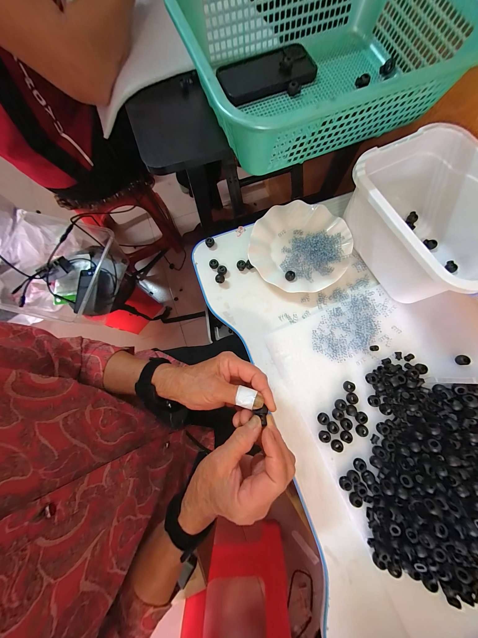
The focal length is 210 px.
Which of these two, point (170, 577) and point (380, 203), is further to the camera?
point (380, 203)

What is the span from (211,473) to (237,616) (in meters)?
1.141

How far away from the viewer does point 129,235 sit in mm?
1176

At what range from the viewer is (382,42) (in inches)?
14.64

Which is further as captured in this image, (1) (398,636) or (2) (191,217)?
(2) (191,217)

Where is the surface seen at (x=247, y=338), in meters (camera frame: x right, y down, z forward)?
(0.016, 0.035, 0.379)

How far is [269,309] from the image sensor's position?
1.284 feet

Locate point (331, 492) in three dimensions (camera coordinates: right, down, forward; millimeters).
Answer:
(144, 270, 323)

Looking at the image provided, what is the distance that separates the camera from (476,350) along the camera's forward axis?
0.363 metres

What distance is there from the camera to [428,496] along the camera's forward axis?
28.8 cm

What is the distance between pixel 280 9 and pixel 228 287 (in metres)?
0.462

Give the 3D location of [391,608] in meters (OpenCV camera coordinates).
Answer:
(0.214, 0.406, 0.293)

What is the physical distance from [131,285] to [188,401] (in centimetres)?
64.4

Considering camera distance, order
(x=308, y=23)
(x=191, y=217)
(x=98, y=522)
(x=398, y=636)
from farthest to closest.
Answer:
(x=191, y=217)
(x=308, y=23)
(x=398, y=636)
(x=98, y=522)

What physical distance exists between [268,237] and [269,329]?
0.602 ft

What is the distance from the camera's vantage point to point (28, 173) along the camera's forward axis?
56.1 centimetres

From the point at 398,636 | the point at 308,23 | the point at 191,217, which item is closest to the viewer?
the point at 398,636

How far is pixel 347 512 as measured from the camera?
315mm

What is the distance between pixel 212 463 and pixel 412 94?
1.733 feet

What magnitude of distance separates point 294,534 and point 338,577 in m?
0.773

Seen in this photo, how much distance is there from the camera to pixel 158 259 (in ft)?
3.631

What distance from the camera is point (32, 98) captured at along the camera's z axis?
0.452m
